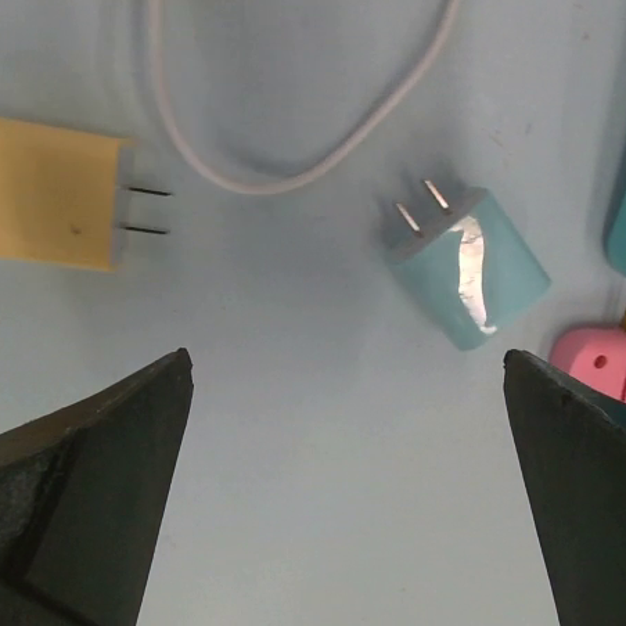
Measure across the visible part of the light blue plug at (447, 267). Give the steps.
True span ≈ 4.2 cm
Edges: (412, 296), (508, 219)
Span in the image = √((508 - 412)² + (296 - 219)²) = 123 px
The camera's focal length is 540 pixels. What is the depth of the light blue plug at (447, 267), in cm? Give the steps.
Distance = focal length × true span / span in the image = 540 × 4.2 / 123 = 18.4 cm
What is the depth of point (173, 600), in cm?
22.9
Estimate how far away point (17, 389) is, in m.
0.196
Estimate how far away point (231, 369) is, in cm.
20.7
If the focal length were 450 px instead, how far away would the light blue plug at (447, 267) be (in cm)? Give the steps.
Distance = focal length × true span / span in the image = 450 × 4.2 / 123 = 15.4 cm
